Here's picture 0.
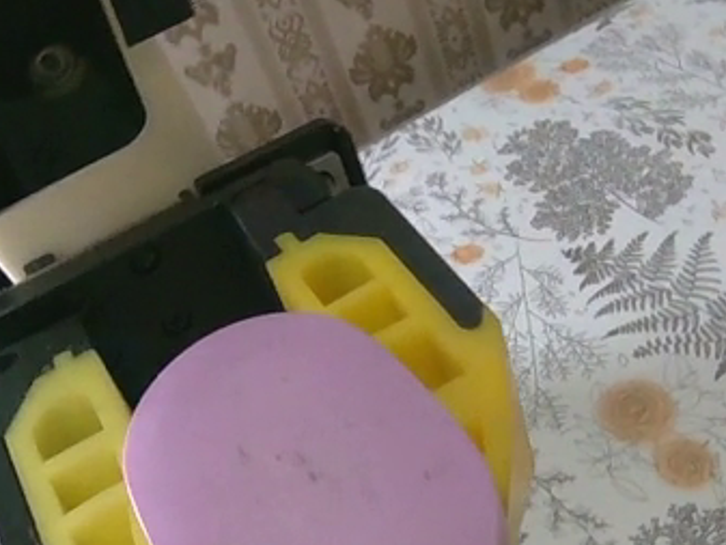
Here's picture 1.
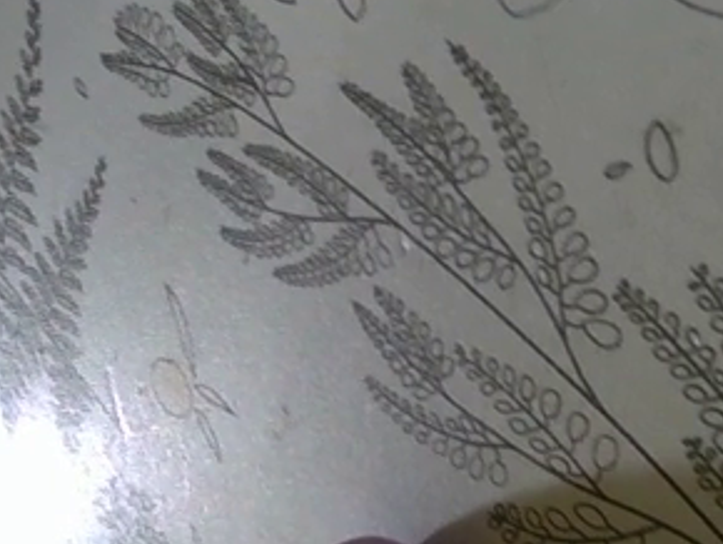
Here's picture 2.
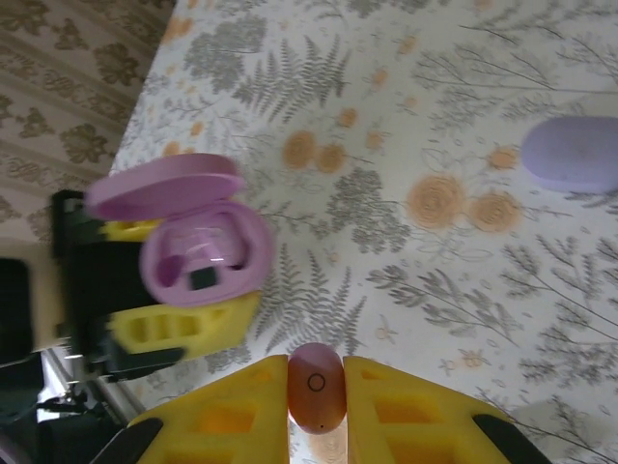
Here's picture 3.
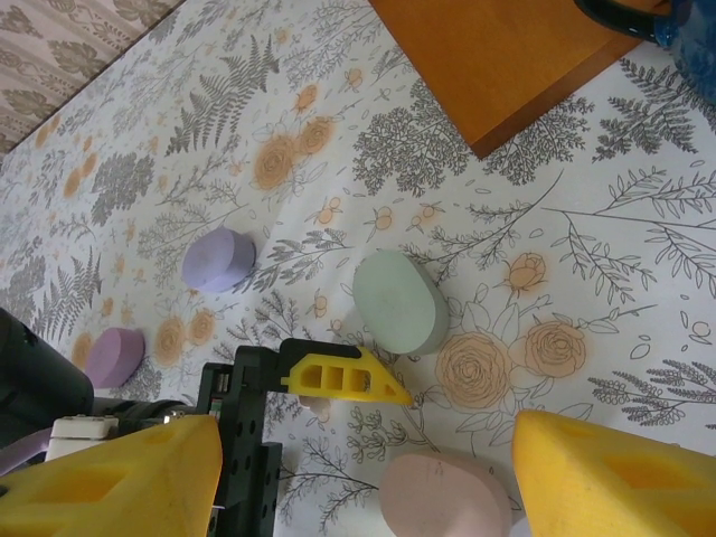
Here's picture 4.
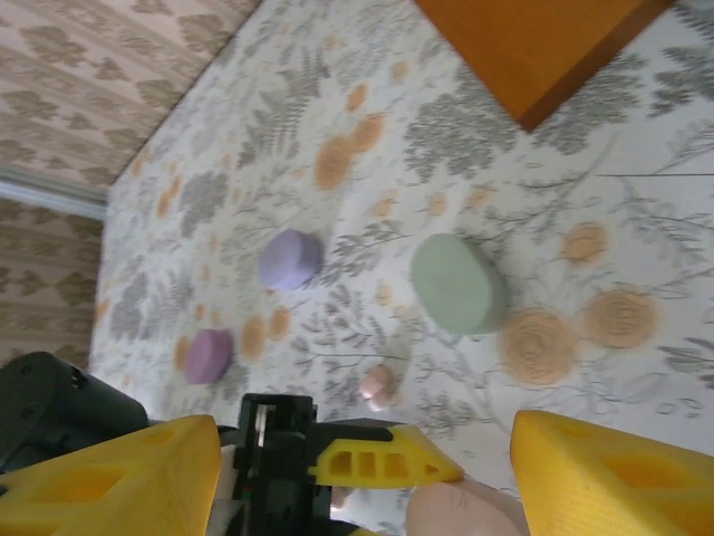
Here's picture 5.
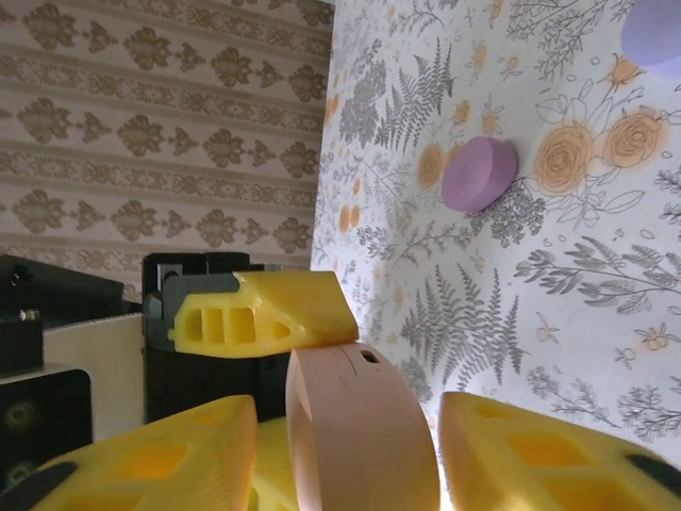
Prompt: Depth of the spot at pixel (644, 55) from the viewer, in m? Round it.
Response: 0.18

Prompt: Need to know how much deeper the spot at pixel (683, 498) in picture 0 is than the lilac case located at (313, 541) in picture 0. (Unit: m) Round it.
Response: 0.31

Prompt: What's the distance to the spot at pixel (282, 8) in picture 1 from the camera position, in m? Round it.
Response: 0.10

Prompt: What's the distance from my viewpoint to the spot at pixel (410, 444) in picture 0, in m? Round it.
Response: 0.11

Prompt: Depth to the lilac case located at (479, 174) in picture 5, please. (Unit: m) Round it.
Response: 0.27

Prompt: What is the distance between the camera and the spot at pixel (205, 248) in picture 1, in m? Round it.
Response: 0.12

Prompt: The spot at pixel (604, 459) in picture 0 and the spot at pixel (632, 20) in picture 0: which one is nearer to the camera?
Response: spot at pixel (604, 459) in picture 0

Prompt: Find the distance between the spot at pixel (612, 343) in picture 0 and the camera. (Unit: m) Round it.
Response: 0.50

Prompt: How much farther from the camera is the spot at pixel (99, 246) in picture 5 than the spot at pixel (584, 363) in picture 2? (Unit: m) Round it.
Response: 0.47

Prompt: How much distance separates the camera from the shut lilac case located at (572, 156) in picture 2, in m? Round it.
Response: 0.21

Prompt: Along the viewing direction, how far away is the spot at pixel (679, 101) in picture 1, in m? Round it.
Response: 0.07

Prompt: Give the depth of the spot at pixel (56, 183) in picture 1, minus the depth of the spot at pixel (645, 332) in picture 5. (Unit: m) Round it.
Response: -0.06

